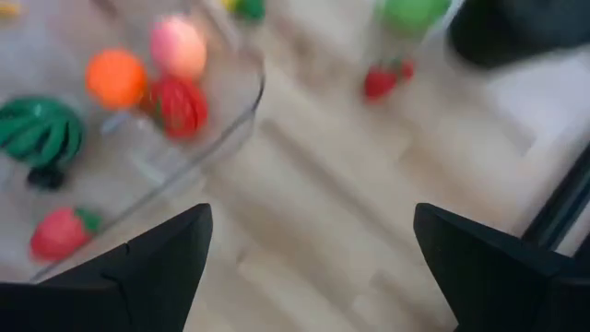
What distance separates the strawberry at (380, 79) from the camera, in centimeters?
approximately 29.4 centimeters

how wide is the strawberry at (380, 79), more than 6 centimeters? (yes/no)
no

